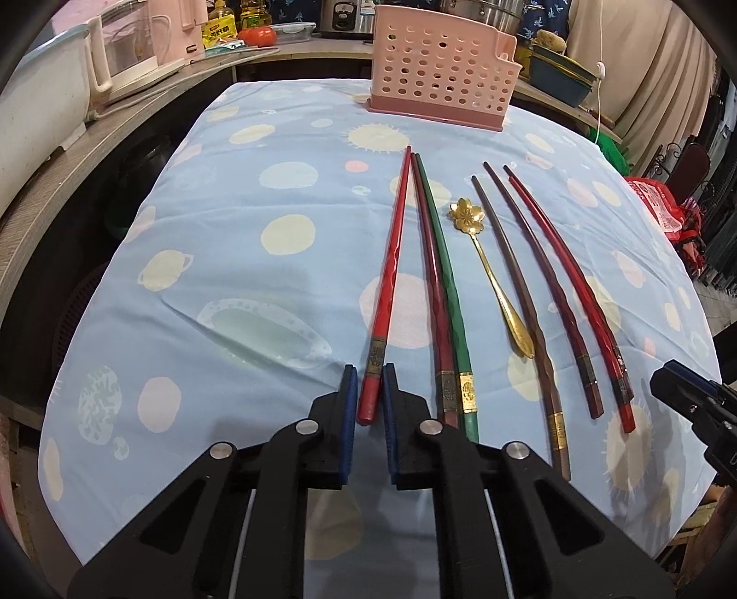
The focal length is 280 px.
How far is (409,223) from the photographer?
18.2cm

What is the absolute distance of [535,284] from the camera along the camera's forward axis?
0.164 metres

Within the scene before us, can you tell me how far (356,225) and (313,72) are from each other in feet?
2.001

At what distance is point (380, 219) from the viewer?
18.2cm

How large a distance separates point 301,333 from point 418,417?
0.072 metres

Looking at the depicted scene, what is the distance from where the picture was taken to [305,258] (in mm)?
160

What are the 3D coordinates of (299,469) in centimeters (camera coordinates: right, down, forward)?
(-1.8, 4.4, 6.2)

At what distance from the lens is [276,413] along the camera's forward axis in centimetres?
11.3

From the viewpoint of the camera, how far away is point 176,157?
0.235 meters

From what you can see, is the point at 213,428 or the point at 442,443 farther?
the point at 213,428

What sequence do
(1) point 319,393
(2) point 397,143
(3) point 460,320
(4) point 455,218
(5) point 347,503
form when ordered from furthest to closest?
(2) point 397,143, (4) point 455,218, (3) point 460,320, (1) point 319,393, (5) point 347,503

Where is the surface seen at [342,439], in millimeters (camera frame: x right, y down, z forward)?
(-8, 42, 77)

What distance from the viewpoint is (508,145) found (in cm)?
27.4

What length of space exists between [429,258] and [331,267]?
58 millimetres

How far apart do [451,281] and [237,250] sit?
0.129 metres

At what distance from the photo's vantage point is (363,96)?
1.064 ft

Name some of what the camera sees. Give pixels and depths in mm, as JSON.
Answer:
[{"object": "gold flower-headed spoon", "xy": [488, 272], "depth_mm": 166}, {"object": "blue planet-print tabletop", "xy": [239, 276], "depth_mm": 150}, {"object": "pink perforated utensil basket", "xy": [438, 63], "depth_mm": 232}, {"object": "brown chopstick", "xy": [532, 316], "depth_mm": 148}, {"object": "dark red chopstick", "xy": [431, 286], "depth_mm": 156}, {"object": "maroon chopstick", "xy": [559, 299], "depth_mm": 157}]

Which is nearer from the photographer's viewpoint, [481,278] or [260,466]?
[260,466]
